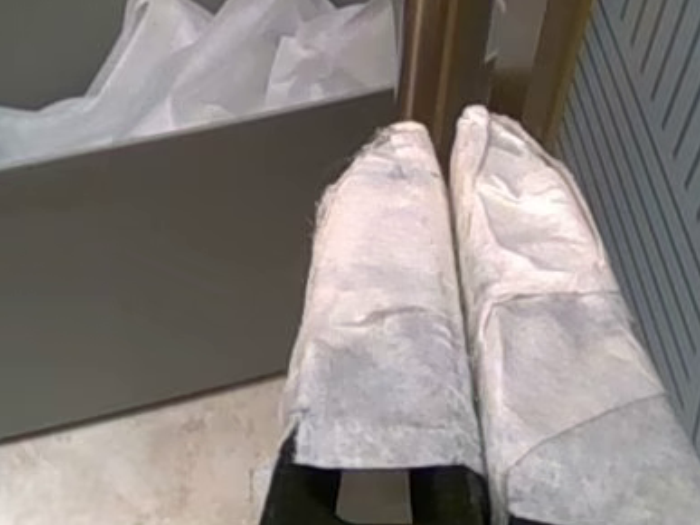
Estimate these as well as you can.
Operator: what depth is the spot at pixel (69, 9) at
1. 779 millimetres 2. 1611 millimetres 3. 377 millimetres
Robot: 1
Operator: Find the distance between the spot at pixel (116, 2) and the camera.
1. 1167 millimetres 2. 784 millimetres
Robot: 2
Operator: what is the distance from camera to the spot at pixel (31, 464) minus the distance to the spot at pixel (297, 120)
1. 126 millimetres 2. 216 millimetres 3. 74 millimetres 4. 368 millimetres
Robot: 2
